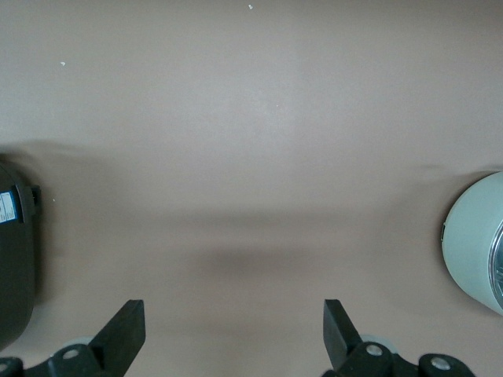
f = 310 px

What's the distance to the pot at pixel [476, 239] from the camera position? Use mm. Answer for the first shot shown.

453

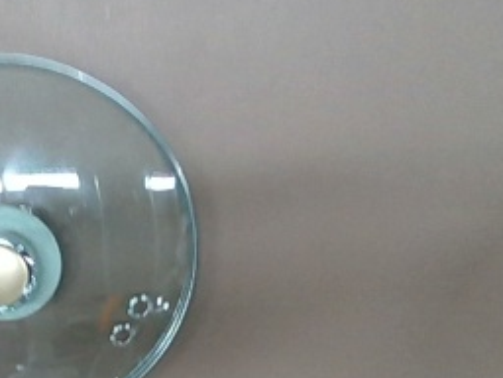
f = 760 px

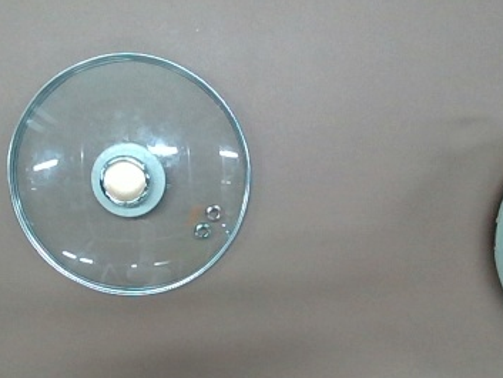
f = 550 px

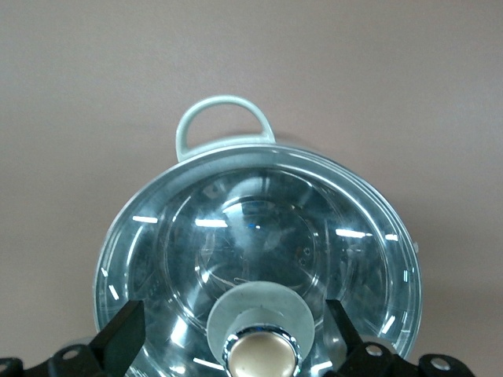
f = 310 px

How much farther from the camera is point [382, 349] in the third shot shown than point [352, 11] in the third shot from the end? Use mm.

118

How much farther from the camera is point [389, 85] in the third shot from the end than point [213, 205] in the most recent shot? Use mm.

217

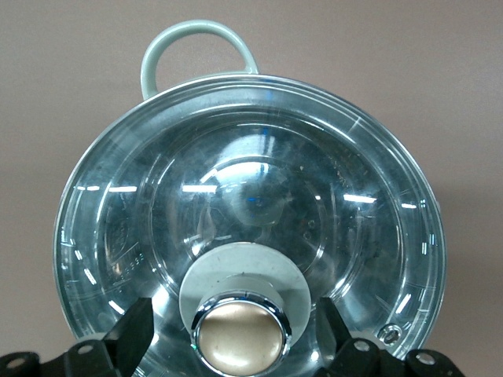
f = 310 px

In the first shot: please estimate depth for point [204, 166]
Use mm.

545

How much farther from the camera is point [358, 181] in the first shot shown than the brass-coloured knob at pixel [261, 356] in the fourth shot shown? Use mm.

379

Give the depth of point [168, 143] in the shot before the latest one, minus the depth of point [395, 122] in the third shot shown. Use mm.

-243

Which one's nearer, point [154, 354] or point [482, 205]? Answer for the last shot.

point [154, 354]

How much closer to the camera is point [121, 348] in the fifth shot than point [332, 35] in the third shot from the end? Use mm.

453

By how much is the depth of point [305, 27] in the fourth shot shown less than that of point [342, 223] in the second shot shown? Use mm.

175

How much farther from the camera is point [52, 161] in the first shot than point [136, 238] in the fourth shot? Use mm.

315

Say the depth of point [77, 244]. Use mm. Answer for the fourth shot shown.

356

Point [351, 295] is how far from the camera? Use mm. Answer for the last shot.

217

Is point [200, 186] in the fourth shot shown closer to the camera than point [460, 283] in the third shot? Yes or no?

Yes

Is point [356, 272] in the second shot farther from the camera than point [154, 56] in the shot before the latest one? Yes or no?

Yes

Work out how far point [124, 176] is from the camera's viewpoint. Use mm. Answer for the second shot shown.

465

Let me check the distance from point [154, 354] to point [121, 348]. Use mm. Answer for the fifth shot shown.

122

